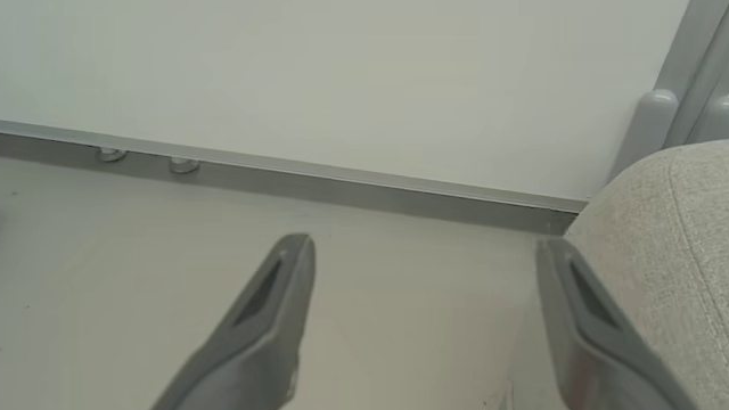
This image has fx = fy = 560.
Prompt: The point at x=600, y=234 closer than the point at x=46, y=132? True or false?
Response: true

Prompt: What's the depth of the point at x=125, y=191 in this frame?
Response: The camera is 76.5 centimetres from the point at x=125, y=191.

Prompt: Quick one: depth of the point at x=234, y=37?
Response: The depth is 60.6 centimetres.

